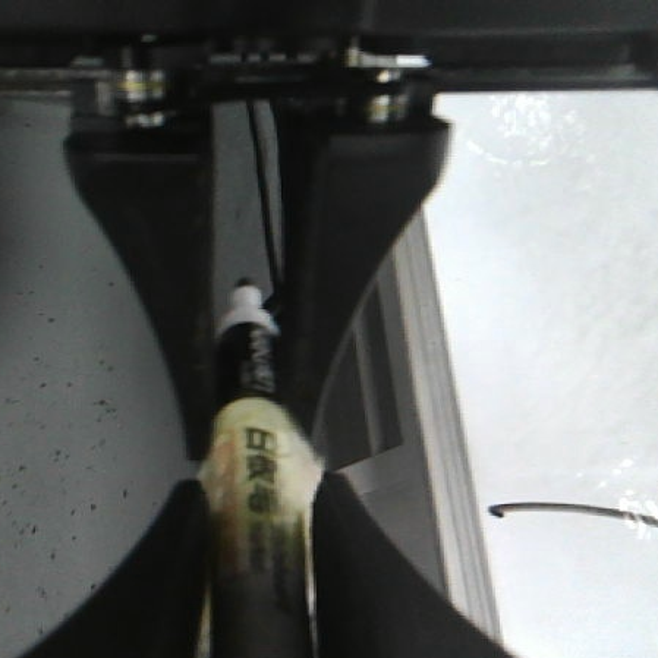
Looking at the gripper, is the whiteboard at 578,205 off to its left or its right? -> right
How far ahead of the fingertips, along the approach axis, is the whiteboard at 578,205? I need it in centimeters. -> 21
